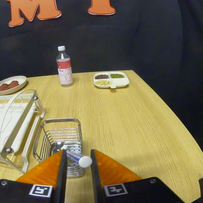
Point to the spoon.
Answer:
(77, 158)

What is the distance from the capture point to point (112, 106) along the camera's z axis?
41.7 centimetres

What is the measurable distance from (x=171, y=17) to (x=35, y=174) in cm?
86.6

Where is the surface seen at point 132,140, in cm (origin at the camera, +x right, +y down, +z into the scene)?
(7.7, 10.7, 29.9)

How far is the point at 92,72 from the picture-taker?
2.234ft

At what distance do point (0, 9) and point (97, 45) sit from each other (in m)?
0.694

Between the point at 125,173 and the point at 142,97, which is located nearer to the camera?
the point at 125,173

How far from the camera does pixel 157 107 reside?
40.2cm

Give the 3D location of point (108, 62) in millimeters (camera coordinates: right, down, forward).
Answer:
(43, -253, 719)

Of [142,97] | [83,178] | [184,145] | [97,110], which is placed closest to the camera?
[83,178]

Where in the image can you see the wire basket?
(59, 136)

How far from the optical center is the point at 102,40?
64.3cm

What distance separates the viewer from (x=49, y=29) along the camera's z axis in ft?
1.891

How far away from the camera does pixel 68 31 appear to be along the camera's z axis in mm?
595

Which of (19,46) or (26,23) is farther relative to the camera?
(19,46)

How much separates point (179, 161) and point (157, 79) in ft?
2.074

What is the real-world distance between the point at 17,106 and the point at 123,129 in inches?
13.79

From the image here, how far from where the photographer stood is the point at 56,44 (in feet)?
2.069

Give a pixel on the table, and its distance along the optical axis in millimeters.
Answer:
(138, 124), 344 millimeters

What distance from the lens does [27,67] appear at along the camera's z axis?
0.692 meters
